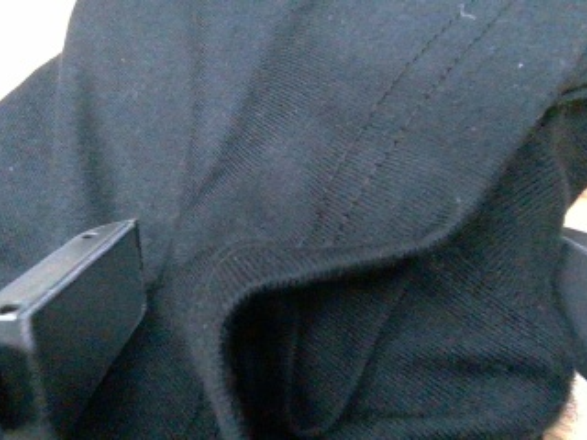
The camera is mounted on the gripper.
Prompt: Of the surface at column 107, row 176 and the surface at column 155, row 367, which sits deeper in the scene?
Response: the surface at column 107, row 176

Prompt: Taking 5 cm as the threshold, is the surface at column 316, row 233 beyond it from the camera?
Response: yes

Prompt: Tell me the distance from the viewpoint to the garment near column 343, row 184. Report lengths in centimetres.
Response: 8.3 cm

